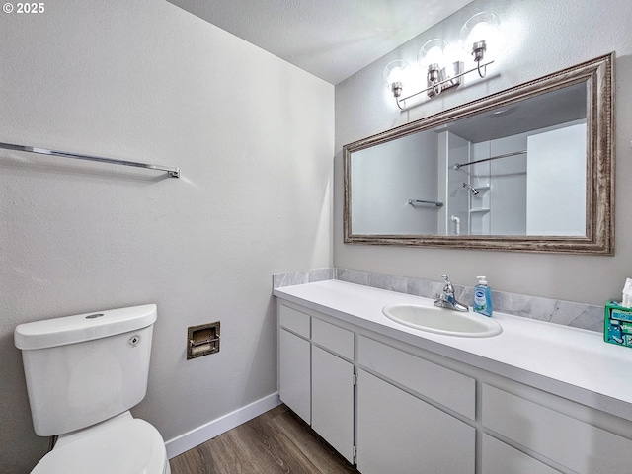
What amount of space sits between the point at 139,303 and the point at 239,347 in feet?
2.00

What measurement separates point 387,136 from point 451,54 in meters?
0.51

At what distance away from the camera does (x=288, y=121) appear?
5.88 feet

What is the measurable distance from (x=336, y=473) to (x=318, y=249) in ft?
4.16

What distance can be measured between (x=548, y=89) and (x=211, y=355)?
6.64ft

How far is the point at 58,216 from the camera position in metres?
1.09

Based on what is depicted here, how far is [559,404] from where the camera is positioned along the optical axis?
694mm

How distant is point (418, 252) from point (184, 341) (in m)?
1.38

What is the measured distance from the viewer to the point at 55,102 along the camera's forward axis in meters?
1.08

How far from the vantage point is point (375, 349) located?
1.13m

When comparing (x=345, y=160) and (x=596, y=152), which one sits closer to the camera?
(x=596, y=152)

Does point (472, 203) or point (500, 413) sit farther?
point (472, 203)

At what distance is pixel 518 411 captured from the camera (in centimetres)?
75

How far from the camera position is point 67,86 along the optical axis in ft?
3.60

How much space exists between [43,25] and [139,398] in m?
1.54

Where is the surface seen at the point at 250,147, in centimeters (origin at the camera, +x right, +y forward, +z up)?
(-40, 162, 54)

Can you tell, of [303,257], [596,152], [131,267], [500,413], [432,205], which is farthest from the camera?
[303,257]

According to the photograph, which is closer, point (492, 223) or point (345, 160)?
point (492, 223)

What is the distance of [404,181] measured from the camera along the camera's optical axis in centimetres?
170

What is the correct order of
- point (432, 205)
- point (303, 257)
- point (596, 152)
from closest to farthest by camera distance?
point (596, 152), point (432, 205), point (303, 257)

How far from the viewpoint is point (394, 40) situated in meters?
1.59

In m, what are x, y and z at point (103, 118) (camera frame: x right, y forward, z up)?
(-0.93, 1.18, 0.52)

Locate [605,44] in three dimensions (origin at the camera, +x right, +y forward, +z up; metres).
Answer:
(1.06, 0.99, 0.70)
